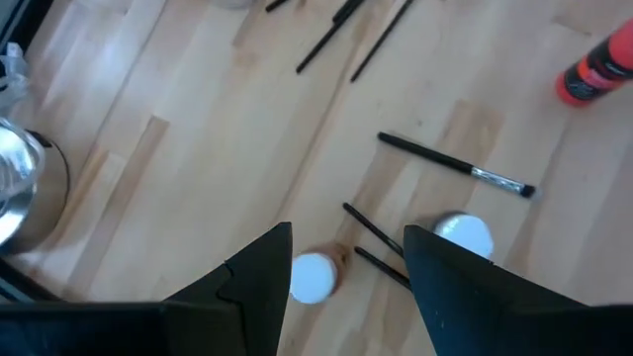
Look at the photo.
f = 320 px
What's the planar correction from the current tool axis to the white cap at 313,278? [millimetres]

It's 14 millimetres left and 57 millimetres down in the gripper's frame.

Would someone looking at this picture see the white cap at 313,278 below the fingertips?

Yes.

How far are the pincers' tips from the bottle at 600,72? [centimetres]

23.6 centimetres in a straight line.

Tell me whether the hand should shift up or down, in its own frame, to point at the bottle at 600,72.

In the end effector's frame, the vertical direction toward the bottle at 600,72 is up.

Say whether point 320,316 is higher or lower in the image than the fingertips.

In the image, point 320,316 appears lower than the fingertips.

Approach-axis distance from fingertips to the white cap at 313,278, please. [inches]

About 2.1 inches, forward only.

